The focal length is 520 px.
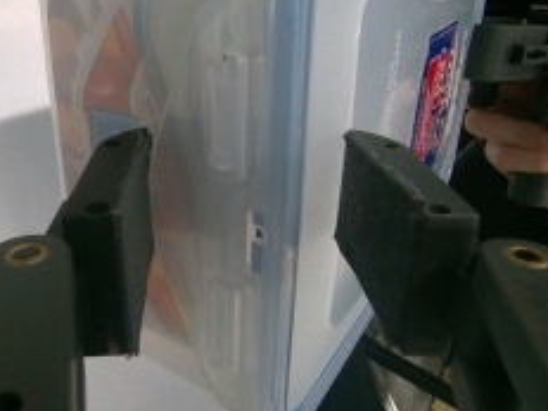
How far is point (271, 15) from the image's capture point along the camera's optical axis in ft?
0.30

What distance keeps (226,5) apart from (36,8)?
0.425 feet

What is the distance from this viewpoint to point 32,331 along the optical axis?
5.9 cm

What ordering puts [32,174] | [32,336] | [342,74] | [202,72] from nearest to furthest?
[32,336] < [202,72] < [342,74] < [32,174]

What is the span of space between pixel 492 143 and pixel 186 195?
0.846 ft

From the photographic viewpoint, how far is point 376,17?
15.2 cm

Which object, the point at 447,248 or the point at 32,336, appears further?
the point at 447,248

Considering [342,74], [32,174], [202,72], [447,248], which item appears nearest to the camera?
[447,248]

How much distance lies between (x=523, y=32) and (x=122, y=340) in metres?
0.22

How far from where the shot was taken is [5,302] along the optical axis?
0.06 m

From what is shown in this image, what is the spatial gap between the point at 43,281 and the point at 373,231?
0.193 ft

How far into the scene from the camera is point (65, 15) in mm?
125

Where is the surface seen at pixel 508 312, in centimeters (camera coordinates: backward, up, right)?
(-6.9, -1.3, 2.9)

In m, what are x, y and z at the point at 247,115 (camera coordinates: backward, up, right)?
(-0.101, 0.018, -0.005)

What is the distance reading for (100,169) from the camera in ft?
0.30

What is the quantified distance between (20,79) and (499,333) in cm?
16.9

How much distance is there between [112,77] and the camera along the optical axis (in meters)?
0.12

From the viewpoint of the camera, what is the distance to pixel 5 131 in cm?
16.3

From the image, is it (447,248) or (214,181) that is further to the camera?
(214,181)

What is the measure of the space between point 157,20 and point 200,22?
1.4cm

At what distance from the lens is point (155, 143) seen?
0.12 m

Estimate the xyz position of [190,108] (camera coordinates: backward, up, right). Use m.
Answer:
(-0.110, 0.021, -0.018)

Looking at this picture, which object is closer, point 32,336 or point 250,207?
point 32,336
